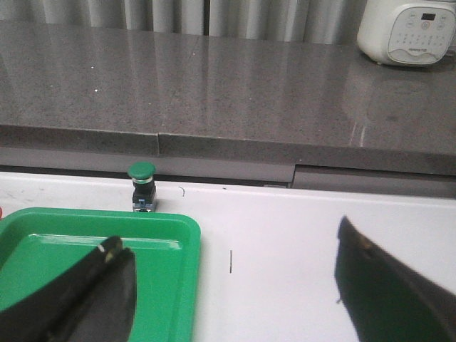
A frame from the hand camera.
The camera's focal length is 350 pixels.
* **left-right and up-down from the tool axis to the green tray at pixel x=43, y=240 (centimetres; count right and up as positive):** (-25.0, -19.4)
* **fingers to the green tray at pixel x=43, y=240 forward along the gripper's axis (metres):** 0.309
